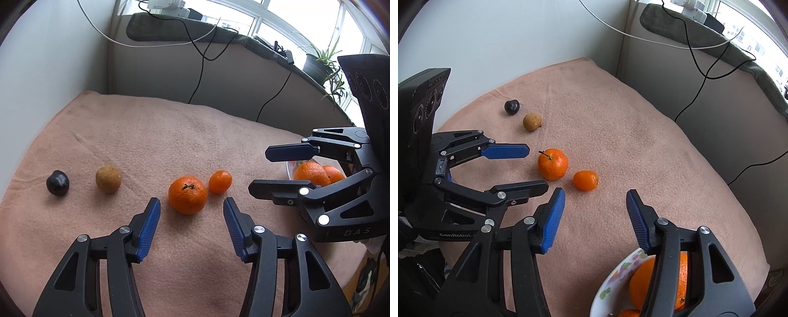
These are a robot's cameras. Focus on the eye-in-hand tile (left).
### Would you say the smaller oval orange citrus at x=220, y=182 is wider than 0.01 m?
yes

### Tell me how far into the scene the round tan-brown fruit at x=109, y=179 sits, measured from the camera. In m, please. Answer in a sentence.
The round tan-brown fruit at x=109, y=179 has a depth from the camera of 0.12 m.

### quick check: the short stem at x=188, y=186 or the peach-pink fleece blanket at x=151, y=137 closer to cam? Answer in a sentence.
Of the short stem at x=188, y=186 and the peach-pink fleece blanket at x=151, y=137, the camera is closer to the short stem.

